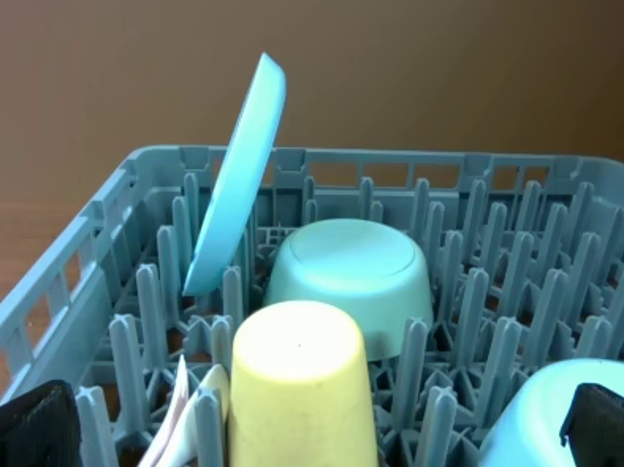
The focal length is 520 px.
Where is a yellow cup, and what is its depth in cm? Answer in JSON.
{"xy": [296, 371], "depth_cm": 20.7}
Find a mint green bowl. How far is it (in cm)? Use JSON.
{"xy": [349, 277], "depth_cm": 31.0}
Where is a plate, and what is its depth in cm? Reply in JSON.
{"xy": [238, 173], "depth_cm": 29.4}
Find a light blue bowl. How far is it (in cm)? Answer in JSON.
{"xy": [531, 439], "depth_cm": 21.3}
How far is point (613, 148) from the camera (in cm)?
64.4
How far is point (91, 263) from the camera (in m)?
0.364
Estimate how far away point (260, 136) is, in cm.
29.7
